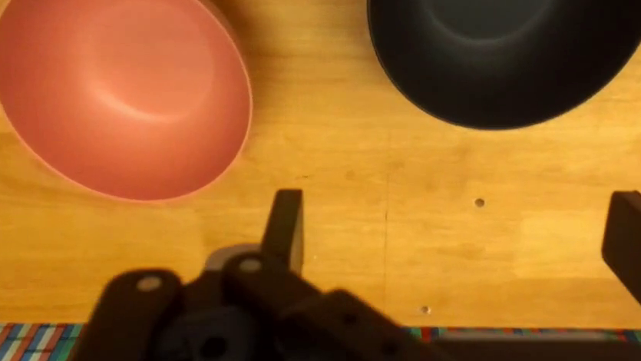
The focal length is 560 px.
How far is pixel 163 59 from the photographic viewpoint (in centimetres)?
42.6

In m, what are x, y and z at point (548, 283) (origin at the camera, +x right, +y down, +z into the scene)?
(0.214, 0.097, 0.524)

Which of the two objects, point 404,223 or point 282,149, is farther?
point 404,223

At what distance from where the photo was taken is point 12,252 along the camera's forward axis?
547 millimetres

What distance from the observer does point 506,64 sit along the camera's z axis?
1.281ft

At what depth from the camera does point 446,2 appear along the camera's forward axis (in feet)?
1.25

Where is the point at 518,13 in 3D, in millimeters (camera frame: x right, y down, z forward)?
(139, -117, 383)

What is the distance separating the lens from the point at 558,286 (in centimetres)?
52.6

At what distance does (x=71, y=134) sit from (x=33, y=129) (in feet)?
0.09

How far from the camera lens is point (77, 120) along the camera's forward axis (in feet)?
1.43

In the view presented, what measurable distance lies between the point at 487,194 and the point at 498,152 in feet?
0.14

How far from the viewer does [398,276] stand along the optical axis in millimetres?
533

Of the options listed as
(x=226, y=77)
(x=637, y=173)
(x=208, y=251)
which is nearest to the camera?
(x=226, y=77)

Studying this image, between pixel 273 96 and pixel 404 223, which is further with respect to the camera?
pixel 404 223

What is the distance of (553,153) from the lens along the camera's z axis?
44.9 cm

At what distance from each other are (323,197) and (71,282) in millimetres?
267

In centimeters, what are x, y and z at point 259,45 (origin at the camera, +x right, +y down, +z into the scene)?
(-4.5, -10.0, 41.7)

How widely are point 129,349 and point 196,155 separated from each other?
1.145 ft

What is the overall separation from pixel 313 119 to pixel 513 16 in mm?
168

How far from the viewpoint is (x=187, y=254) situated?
0.53m

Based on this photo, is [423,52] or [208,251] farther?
[208,251]

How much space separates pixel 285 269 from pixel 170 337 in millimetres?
25

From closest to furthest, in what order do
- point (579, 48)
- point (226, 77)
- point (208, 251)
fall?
point (579, 48) < point (226, 77) < point (208, 251)
